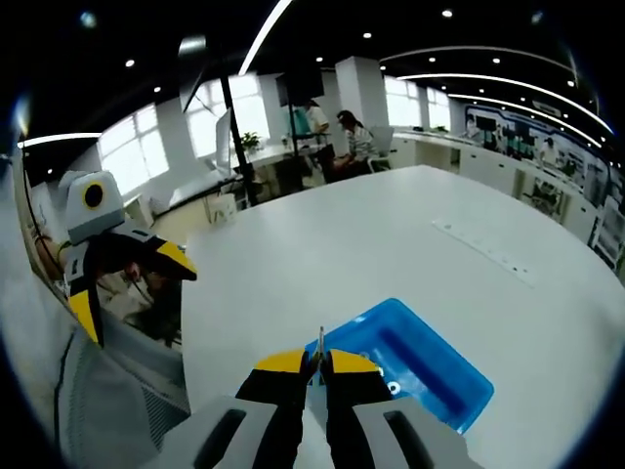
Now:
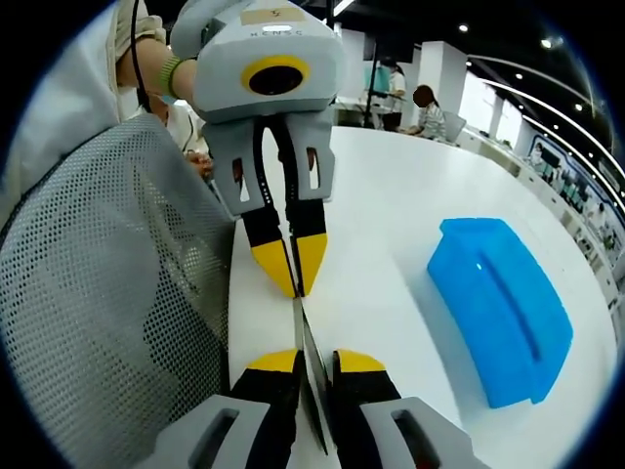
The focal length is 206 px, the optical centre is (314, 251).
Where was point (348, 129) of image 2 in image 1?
[267, 206]
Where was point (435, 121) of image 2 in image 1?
[363, 142]
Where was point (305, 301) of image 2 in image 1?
hidden
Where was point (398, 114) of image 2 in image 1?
[329, 146]
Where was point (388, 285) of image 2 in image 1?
hidden
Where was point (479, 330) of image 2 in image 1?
hidden
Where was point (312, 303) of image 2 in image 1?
hidden
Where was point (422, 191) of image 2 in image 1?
[328, 273]
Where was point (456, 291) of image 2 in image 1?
hidden
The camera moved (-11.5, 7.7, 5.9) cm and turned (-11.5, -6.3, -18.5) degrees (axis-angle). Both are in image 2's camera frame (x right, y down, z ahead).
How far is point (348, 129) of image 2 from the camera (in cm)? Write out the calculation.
In image 1: (267, 206)
Lens distortion: too large to triangulate
Depth by eye ~ 56.0 cm
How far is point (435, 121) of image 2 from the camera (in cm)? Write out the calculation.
In image 1: (363, 142)
Lens distortion: too large to triangulate
Depth by eye ~ 139.9 cm
